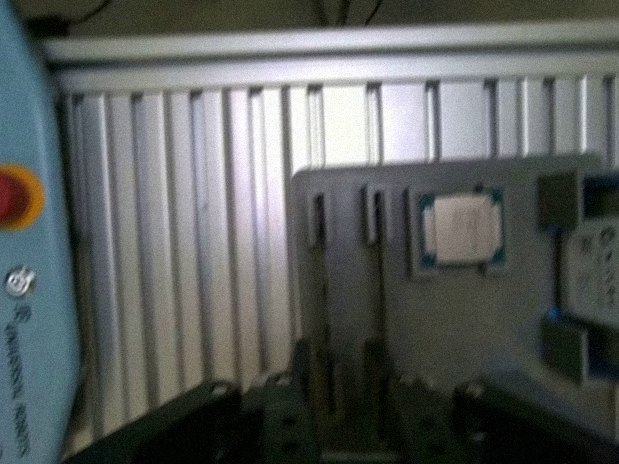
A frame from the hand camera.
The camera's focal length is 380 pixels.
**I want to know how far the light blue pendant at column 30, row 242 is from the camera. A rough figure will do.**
Looks like 22 centimetres.

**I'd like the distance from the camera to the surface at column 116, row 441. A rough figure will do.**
It's 8 centimetres away.

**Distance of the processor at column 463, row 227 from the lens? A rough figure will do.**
24 centimetres, roughly.

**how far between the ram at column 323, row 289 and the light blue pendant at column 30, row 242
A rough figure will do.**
Just about 18 centimetres.

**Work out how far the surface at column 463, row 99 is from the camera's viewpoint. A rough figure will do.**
Approximately 26 centimetres.

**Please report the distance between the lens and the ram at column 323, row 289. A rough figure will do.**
That's 25 centimetres.

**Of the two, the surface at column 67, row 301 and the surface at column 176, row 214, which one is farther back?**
My answer is the surface at column 176, row 214.

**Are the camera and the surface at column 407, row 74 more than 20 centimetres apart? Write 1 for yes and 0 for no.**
1

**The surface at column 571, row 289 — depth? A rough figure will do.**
The surface at column 571, row 289 sits about 24 centimetres away.

